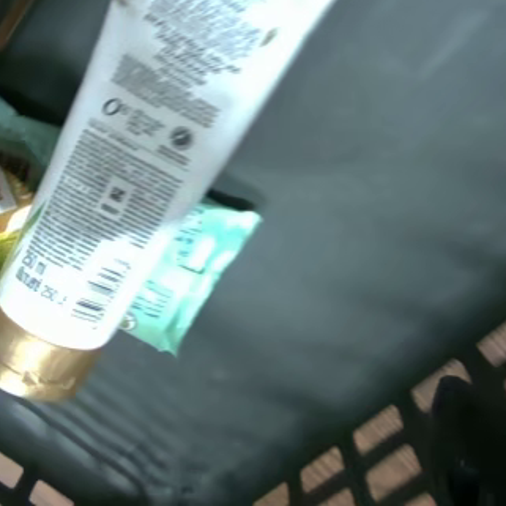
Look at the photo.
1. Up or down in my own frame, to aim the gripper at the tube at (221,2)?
up
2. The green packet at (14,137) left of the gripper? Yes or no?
yes
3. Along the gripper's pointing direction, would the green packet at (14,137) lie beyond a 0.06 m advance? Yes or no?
yes
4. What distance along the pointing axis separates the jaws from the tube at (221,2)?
11.2 cm
